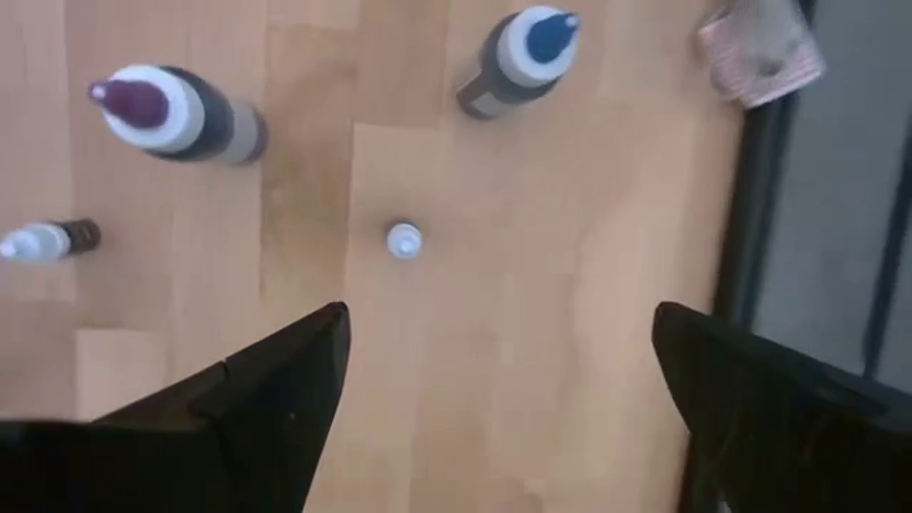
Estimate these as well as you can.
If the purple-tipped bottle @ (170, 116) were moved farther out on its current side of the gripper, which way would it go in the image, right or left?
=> left
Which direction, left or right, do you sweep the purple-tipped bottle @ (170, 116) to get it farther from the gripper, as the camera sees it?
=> left
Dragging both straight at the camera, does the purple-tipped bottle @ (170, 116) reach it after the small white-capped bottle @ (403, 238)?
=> no
